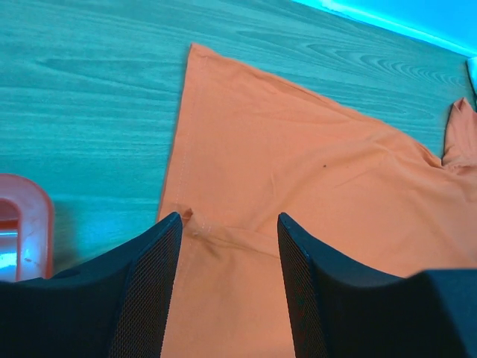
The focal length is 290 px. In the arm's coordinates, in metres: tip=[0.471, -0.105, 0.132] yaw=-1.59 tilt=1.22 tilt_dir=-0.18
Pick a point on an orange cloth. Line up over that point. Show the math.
Orange cloth: at (265, 147)
Going straight down, the gripper lands at: (179, 241)
Offset right in the picture ≈ 0.083 m
Offset up in the picture ≈ 0.099 m
Picture right, in the arm's axes = (cos(yaw), sin(yaw)) = (cos(-1.59), sin(-1.59)) = (-0.019, -1.000)
Picture up, in the arm's axes = (-sin(yaw), cos(yaw)) = (1.000, -0.019)
Move = offset right · picture right + offset up · picture up = 0.083 · (-0.019, -1.000) + 0.099 · (1.000, -0.019) = (0.097, -0.085) m
Goal = tip + move = (0.471, -0.105) + (0.097, -0.085) = (0.568, -0.190) m
Length of the move = √(0.097² + (-0.085)²) = 0.129 m
Lined up already (within 0.02 m)? 0.129 ≥ 0.02, so no
